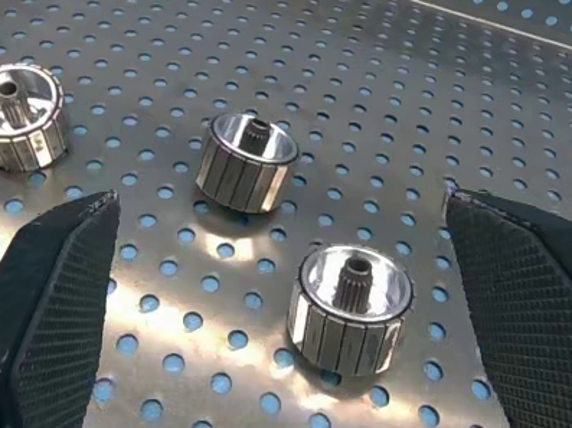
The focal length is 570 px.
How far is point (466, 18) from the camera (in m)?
0.387
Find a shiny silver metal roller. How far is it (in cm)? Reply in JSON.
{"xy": [12, 113], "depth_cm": 22.8}
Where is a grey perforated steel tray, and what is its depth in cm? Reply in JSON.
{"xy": [164, 26], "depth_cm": 32.6}
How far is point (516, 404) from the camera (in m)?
0.079
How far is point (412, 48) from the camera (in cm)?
34.7
